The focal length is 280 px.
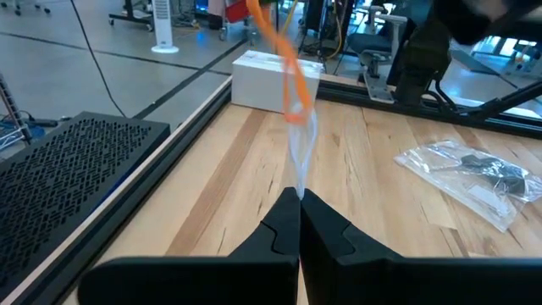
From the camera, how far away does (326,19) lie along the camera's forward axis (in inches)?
134.79

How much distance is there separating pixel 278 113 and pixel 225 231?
0.937 feet

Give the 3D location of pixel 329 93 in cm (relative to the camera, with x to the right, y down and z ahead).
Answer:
(12.0, -13.2, 59.1)

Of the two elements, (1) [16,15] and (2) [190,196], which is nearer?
(2) [190,196]

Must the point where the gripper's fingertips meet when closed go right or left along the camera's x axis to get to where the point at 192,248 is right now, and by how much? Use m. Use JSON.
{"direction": "left", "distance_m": 0.088}

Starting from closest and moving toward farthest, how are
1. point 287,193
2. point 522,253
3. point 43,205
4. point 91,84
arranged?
1. point 287,193
2. point 522,253
3. point 43,205
4. point 91,84

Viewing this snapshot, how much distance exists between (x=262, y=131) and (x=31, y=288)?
1.094 feet

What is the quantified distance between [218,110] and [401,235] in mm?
349

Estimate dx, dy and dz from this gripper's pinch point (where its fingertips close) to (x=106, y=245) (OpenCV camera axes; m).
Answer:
(-0.166, 0.065, 0.145)

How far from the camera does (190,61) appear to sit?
2.934m

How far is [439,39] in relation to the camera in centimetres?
49.6

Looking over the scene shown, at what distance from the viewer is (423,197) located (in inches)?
14.37

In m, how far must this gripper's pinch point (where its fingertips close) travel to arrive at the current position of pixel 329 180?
0.272

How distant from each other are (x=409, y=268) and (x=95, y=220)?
11.73 inches

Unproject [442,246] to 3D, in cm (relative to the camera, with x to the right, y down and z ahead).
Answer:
(18.7, 10.1, 30.0)

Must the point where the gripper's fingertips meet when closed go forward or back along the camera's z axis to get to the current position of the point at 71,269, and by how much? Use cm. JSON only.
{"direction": "forward", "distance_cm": 11.2}

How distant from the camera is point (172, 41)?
305.7cm

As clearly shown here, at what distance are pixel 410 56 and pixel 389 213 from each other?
0.347 metres

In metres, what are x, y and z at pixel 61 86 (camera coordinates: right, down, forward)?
(-1.662, -0.536, 2.128)

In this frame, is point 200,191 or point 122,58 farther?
point 122,58

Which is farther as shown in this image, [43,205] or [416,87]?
[416,87]

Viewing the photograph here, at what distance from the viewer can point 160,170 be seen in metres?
0.336

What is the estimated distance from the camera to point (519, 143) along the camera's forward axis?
1.736 feet

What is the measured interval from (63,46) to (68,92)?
1.252 meters

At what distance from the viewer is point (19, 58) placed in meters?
2.469

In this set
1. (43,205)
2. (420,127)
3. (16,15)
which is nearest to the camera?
(43,205)

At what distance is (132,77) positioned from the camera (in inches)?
95.17
